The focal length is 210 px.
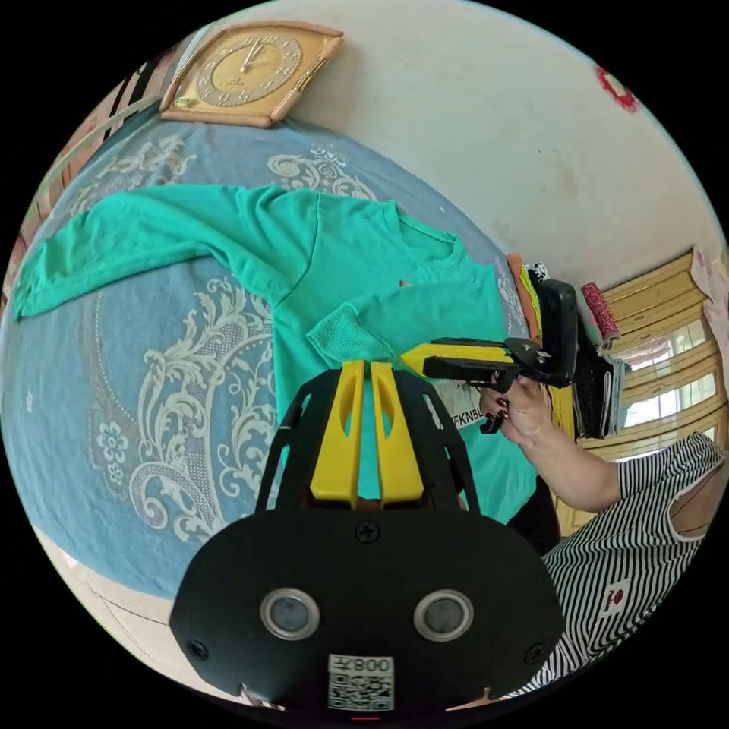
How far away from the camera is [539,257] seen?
37.48 inches

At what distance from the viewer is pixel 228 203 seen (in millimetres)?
228

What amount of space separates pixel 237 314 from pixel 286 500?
243 millimetres

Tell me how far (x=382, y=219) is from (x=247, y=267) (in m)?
0.336

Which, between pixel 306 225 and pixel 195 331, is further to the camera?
pixel 306 225

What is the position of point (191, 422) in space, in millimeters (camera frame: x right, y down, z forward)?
(-184, 54, 177)

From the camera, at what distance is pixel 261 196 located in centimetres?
23.9

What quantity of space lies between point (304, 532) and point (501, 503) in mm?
585

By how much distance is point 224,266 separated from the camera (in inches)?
8.92

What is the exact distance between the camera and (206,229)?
0.185 metres

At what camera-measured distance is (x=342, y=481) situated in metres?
0.065

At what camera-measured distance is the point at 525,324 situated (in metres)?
0.824

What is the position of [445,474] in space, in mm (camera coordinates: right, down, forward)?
(27, 35, 66)

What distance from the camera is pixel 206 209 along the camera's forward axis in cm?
20.8

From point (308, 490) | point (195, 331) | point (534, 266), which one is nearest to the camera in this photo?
point (308, 490)

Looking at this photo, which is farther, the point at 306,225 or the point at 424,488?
the point at 306,225

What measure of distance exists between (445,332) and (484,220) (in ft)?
2.798
